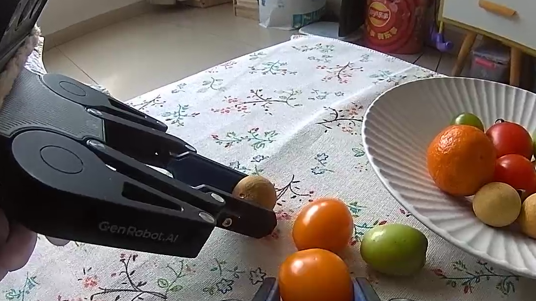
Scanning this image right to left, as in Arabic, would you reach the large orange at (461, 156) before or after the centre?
before
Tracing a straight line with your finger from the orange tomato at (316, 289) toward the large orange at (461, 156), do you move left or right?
right
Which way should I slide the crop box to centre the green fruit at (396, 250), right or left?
right
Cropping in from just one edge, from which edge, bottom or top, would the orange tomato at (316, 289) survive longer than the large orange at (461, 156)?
top
